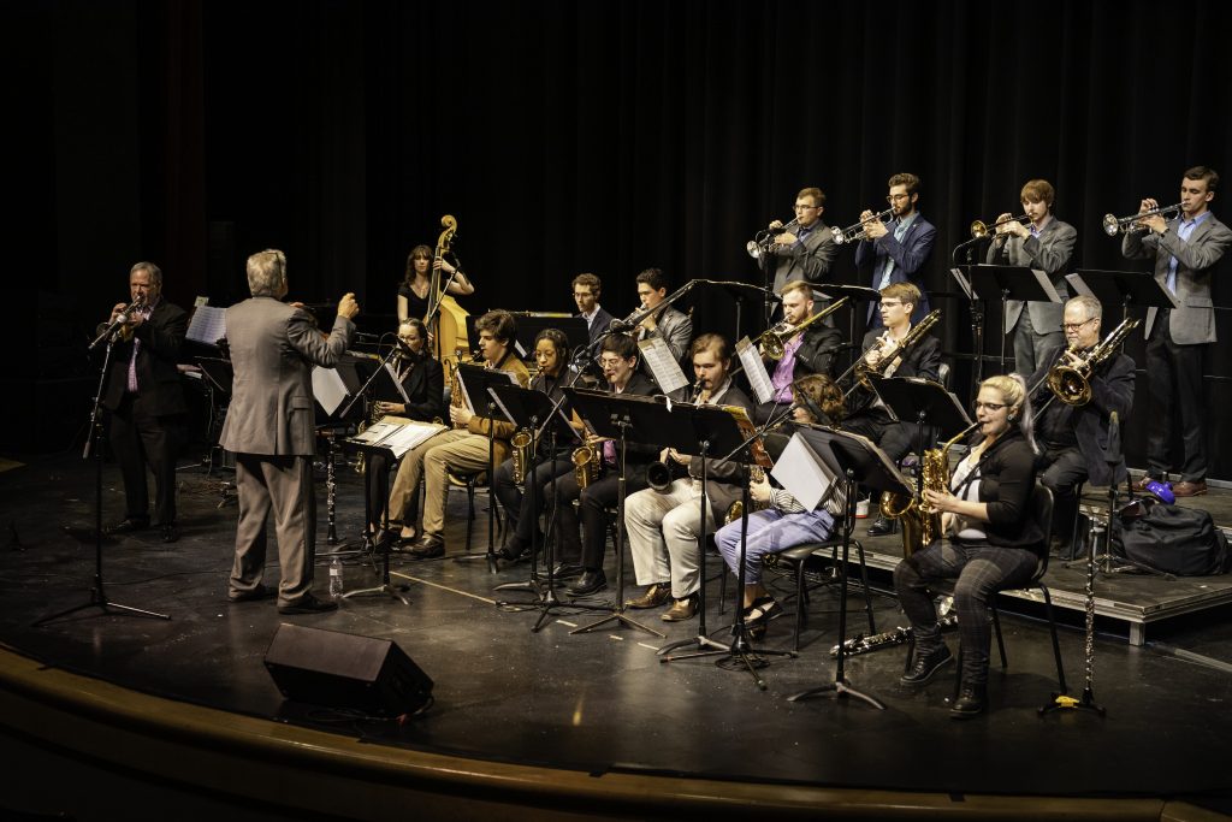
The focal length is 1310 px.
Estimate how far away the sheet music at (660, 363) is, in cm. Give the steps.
Opposite edges: (646, 339), (678, 391)
Real size ≈ 27.3 cm
Size in the image = √((678 - 646)² + (391 - 339)²) = 61 px
Distance from the camera = focal length · real size / size in the image = 1310 · 27.3 / 61 = 586.3 cm
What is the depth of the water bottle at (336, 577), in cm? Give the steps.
Opposite edges: (336, 557), (335, 598)
Real size ≈ 19.8 cm
Size in the image = √((336 - 335)² + (598 - 557)²) = 41 px
Distance from the camera = focal length · real size / size in the image = 1310 · 19.8 / 41 = 632.6 cm
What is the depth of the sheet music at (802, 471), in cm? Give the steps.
Opposite edges: (783, 449), (826, 499)
Real size ≈ 24.9 cm
Size in the image = √((826 - 783)² + (499 - 449)²) = 66 px
Distance from the camera = focal length · real size / size in the image = 1310 · 24.9 / 66 = 494.2 cm
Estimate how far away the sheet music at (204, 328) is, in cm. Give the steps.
Opposite edges: (186, 329), (226, 329)
Real size ≈ 23.6 cm
Size in the image = 226 - 186 = 40 px
Distance from the camera = focal length · real size / size in the image = 1310 · 23.6 / 40 = 772.9 cm
